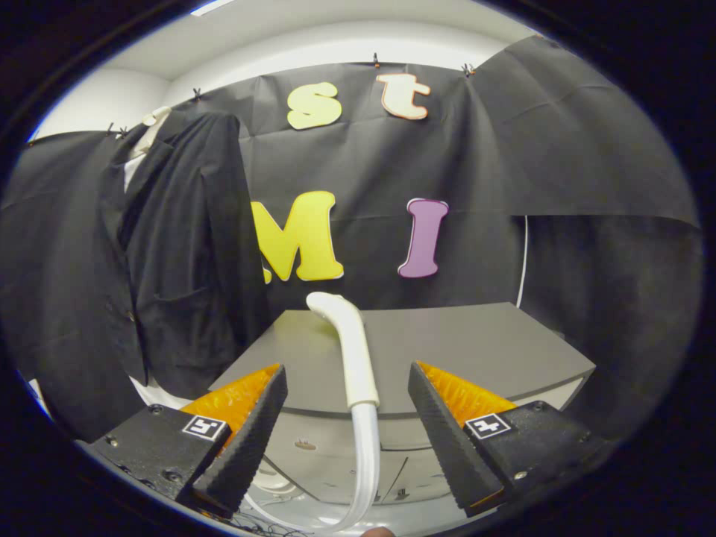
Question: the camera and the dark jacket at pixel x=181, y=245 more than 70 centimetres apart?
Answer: No

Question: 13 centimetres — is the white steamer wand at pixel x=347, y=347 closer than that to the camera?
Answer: No

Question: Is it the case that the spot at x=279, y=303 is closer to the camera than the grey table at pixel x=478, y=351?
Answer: No

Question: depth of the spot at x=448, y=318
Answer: Approx. 42.9 centimetres

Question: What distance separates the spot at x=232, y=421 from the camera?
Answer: Approx. 6.9 centimetres

